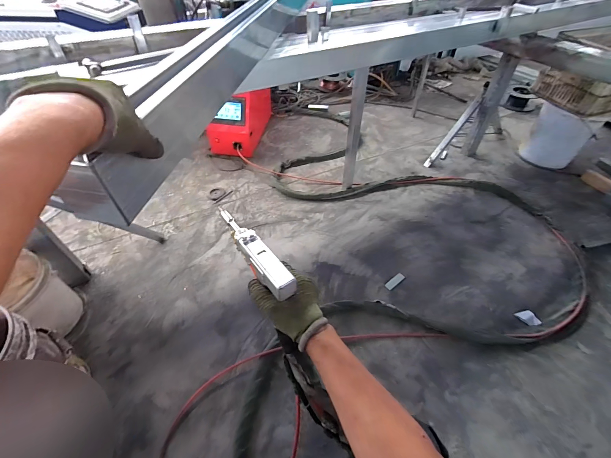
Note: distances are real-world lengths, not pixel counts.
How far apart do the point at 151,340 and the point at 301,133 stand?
1.539 m

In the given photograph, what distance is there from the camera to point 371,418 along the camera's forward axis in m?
0.384

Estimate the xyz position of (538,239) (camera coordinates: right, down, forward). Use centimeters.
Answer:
(110.6, 5.0, 136.0)

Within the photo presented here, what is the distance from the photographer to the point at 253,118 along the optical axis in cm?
167.6

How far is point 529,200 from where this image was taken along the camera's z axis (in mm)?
1506

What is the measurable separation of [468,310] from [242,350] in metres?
0.854

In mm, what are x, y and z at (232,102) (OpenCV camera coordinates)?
(-413, -714, 1609)

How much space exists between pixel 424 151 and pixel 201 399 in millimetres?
1878

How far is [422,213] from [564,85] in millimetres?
905

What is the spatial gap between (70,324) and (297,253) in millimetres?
887

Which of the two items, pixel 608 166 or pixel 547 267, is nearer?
pixel 547 267

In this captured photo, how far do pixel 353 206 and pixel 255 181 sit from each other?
1.881ft

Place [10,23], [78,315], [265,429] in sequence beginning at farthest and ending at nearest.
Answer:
[10,23] > [78,315] > [265,429]

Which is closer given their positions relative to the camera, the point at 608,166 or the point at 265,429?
the point at 265,429

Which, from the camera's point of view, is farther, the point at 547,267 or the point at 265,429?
the point at 547,267

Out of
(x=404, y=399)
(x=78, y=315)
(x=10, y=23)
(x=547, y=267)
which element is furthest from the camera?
(x=10, y=23)

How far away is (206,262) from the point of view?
4.115 feet

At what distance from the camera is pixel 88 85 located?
279 millimetres

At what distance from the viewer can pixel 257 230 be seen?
1.378 m

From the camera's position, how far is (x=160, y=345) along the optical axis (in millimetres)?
1018

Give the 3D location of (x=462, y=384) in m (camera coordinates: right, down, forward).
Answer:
(0.515, 0.510, 0.937)

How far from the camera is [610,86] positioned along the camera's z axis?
4.078ft

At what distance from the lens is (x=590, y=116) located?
1.478 metres
